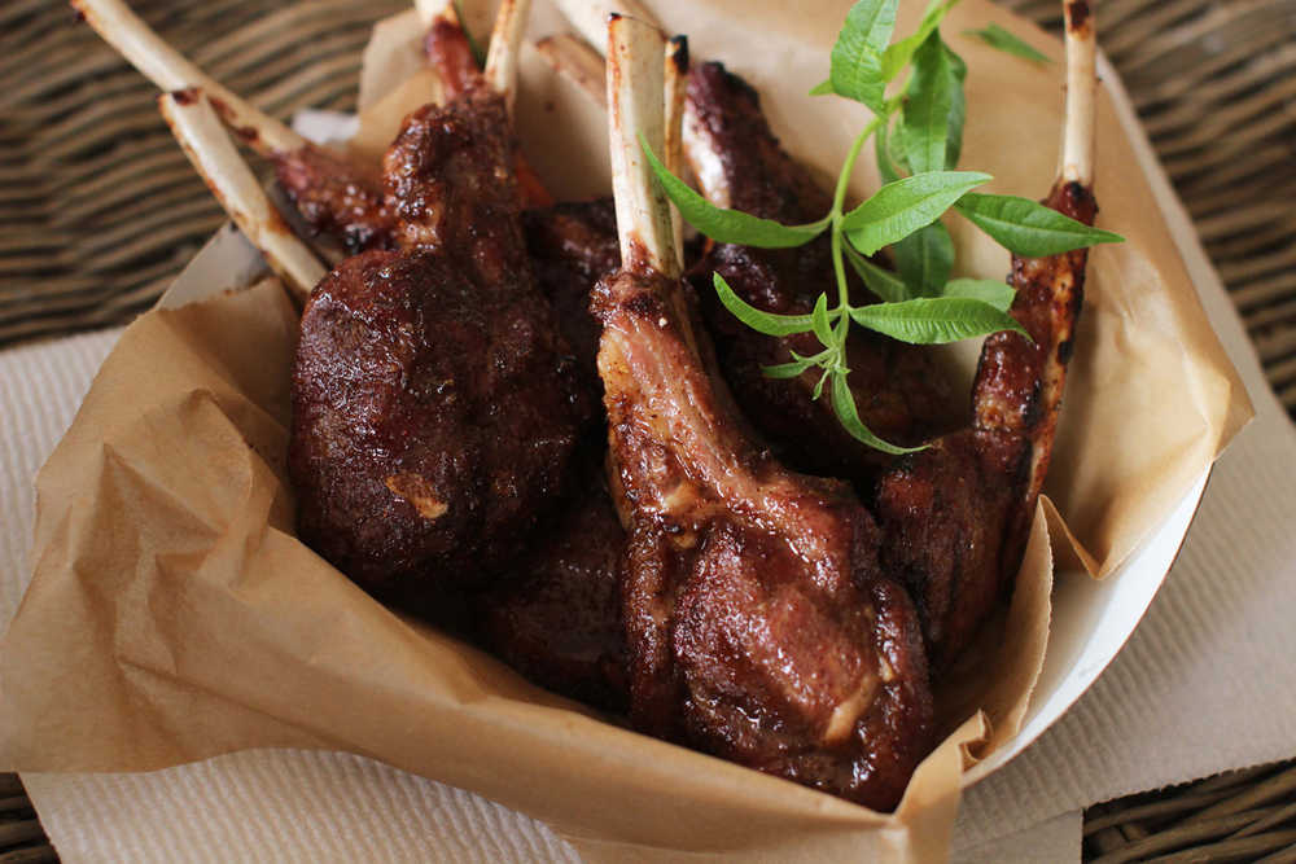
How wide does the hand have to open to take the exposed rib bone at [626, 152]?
10 millimeters
